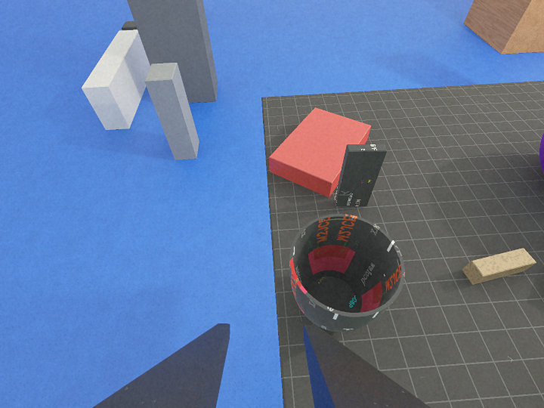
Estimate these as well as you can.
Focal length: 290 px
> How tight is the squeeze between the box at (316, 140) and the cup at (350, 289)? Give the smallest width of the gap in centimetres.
9
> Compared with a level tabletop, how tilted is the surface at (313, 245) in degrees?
83
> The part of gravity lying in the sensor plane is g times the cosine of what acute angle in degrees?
51
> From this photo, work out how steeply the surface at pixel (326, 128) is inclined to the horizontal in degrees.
0
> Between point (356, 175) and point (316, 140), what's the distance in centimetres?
10
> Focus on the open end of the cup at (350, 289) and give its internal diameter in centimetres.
8
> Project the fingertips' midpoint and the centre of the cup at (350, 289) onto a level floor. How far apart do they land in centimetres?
8
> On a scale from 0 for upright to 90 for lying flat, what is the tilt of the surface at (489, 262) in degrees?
90
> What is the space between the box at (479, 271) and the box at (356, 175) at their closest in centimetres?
12
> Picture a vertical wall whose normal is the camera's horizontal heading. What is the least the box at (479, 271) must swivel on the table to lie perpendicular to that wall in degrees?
78
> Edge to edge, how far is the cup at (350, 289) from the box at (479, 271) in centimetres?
10
